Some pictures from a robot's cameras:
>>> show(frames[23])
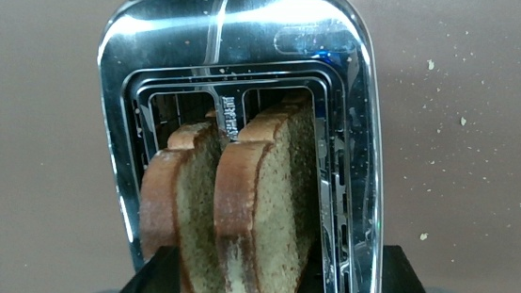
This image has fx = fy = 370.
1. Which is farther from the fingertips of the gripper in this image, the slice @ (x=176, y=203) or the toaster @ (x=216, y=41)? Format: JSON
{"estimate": "toaster"}
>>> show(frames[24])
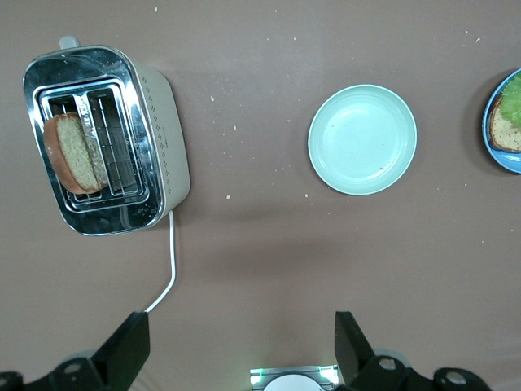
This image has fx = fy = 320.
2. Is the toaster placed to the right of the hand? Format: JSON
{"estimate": false}
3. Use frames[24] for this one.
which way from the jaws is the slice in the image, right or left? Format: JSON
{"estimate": "left"}
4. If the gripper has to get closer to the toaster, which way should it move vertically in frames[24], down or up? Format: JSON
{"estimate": "up"}
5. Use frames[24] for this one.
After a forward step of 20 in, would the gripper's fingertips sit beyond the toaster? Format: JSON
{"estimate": true}
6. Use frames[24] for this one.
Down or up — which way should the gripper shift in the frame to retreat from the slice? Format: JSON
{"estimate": "down"}
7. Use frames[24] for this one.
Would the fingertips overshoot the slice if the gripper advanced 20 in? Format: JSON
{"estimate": true}
